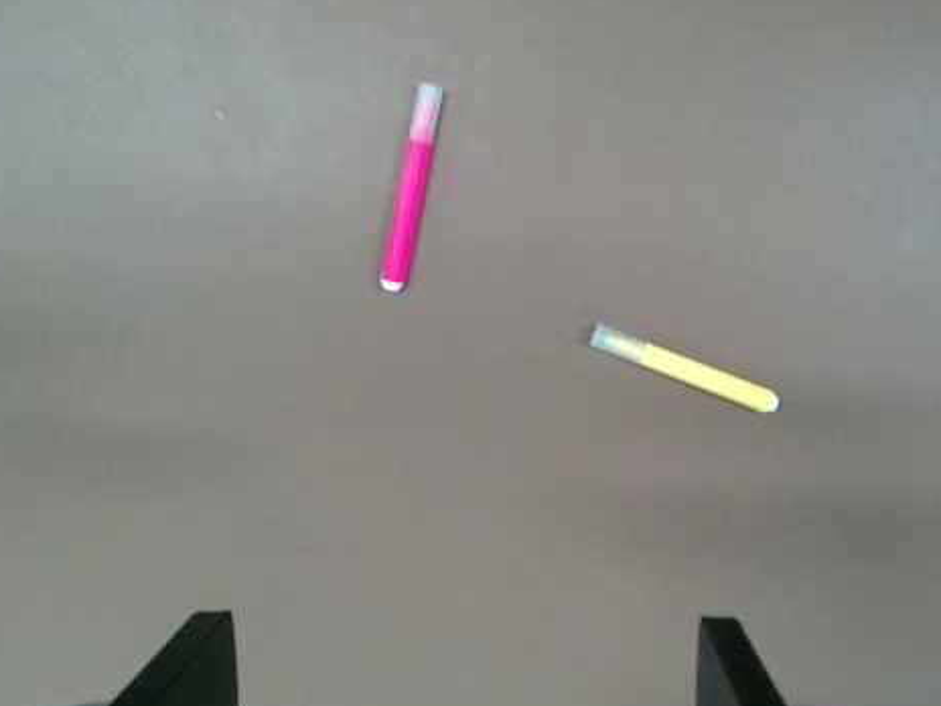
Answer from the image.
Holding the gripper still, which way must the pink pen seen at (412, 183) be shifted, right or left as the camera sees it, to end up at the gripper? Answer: Right
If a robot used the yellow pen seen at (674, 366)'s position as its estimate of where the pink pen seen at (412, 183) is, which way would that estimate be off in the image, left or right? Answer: Right
